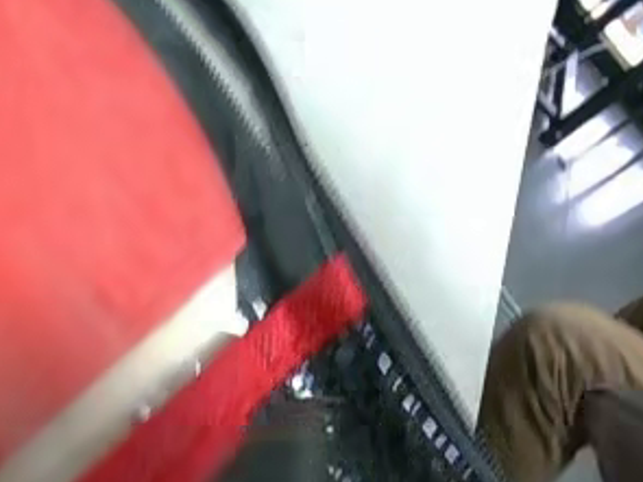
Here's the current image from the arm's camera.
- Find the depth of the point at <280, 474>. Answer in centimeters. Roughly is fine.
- 8 cm from the camera.
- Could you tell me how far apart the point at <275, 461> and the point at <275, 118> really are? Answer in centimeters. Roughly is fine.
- Close to 15 cm.
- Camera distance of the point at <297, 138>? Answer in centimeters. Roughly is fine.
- Depth: 23 cm.
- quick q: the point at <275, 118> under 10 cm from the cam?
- No.
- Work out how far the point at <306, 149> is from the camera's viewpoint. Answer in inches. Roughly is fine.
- The depth is 9 in.
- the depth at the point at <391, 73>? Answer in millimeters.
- Depth: 344 mm.
